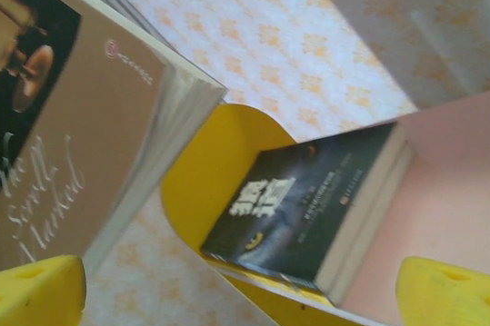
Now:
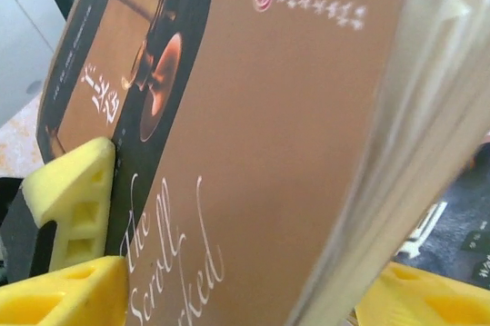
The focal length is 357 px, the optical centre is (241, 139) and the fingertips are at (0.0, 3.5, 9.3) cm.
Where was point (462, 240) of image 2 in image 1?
[299, 199]
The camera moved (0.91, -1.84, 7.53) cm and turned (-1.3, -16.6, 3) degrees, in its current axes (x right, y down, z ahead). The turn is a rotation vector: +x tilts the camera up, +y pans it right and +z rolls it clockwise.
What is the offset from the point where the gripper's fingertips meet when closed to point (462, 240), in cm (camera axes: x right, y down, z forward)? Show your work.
Same point in image 1: (299, 199)
Lens distortion: small
Corrected for the turn = (299, 199) rotated by (1.3, 16.6, -3) degrees = (417, 190)
Disparity in y = 190 - 240 = -50 px
Pixels from centre = 190 - 139 = 51 px
Depth = (focal length · move down - pixels from centre · move ahead) / disparity = (357 · (-1.84) - 51 · 7.53) / (-50) = (-656.88 - 384.03) / (-50) = -1040.91 / (-50) = 20.8 cm
Right of the camera ≈ 13.1 cm
Down from the camera ≈ 6.0 cm
From the fingertips = (right, down, depth) - fingertips = (13.1, 6.0, 20.8) - (0.0, 3.5, 9.3) = (13.1, 2.5, 11.5) cm
Between the fingers? no
